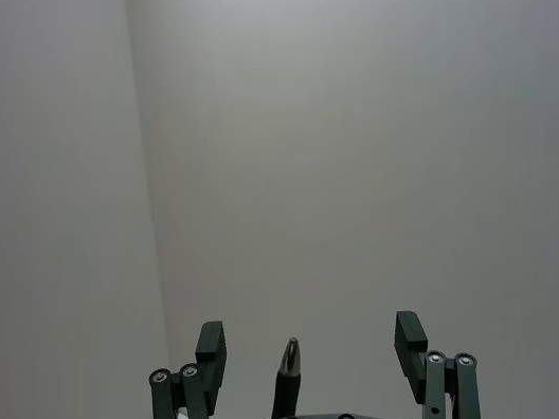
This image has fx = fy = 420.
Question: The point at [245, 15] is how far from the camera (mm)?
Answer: 609

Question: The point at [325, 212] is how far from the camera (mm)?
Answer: 518

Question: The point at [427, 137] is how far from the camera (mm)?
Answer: 404

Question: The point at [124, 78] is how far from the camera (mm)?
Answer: 868

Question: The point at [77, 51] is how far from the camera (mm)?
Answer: 805

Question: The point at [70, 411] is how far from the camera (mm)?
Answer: 745

